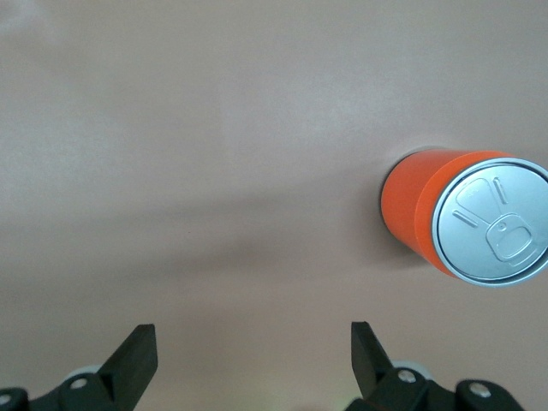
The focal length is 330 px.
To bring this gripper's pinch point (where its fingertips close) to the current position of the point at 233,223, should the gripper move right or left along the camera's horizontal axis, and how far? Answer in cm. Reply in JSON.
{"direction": "left", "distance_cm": 7.0}

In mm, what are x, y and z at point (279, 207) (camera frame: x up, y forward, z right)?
(-1, 620, 6)

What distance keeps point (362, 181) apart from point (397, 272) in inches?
7.44

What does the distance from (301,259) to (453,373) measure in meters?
0.39

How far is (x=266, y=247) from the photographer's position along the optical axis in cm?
63.4

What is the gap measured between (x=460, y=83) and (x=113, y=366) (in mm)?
648

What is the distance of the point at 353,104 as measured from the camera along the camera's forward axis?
58.3cm

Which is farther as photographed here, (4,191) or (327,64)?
(4,191)

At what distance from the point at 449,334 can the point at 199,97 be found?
659 millimetres

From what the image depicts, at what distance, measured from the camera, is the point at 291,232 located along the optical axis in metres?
0.63

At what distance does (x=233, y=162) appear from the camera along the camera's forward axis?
609mm

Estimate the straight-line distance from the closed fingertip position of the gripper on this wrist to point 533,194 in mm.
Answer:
408

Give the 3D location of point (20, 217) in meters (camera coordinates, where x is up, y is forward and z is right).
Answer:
(-0.022, 0.643, -0.500)

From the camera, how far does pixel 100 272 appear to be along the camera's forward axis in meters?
0.66

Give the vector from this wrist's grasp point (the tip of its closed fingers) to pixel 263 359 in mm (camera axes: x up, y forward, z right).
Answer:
(-252, 512, -16)

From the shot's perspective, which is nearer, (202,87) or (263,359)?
(202,87)

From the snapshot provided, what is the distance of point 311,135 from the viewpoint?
1.952 feet

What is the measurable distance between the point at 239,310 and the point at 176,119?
1.262ft

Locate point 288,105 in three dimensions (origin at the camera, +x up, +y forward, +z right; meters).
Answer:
(0.180, 0.588, 0.023)

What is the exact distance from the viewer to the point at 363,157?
59.8cm

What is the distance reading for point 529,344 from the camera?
2.120ft

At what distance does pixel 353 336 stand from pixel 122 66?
59.7 cm

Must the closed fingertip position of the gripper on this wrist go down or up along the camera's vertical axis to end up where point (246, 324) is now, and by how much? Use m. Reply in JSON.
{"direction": "down", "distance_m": 0.175}

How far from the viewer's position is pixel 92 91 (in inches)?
23.48
